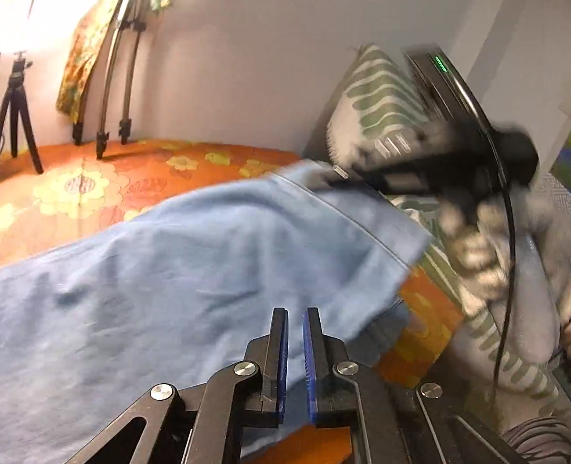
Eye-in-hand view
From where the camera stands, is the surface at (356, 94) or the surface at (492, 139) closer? the surface at (492, 139)
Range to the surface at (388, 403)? 0.058 meters
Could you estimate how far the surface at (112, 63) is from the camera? 0.343 meters
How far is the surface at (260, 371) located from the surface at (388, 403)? 0.039 meters
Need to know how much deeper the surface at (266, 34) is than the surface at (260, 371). 0.430 meters
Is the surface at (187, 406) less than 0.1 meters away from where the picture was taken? yes
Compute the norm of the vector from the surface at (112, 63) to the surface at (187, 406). 0.537 meters
